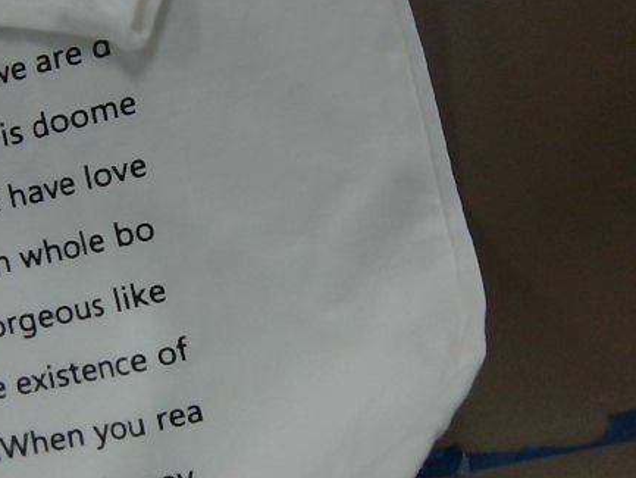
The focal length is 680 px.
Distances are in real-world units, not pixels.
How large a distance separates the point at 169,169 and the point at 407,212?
8.4 cm

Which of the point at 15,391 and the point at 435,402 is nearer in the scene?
the point at 435,402

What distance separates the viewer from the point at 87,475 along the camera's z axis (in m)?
0.24

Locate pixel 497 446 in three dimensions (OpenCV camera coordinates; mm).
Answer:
(60, 70, 239)

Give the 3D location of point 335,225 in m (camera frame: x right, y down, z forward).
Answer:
(0.006, -0.005, 0.234)

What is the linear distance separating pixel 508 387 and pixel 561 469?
0.107 feet

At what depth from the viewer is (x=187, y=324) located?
9.38 inches

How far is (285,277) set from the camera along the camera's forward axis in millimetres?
236

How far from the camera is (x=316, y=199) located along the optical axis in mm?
234

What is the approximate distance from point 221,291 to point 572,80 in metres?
0.14

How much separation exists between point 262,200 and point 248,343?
0.164 ft

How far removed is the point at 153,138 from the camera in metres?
0.23

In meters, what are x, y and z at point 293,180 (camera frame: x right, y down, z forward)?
(-0.009, -0.020, 0.234)

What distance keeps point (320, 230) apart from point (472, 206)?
0.170 feet

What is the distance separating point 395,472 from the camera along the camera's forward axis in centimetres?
19.9

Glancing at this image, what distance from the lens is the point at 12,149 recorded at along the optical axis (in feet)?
0.78

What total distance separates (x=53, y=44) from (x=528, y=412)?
209 mm

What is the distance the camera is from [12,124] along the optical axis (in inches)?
9.29

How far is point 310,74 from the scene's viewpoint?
23.2 cm

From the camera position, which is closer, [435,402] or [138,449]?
[435,402]
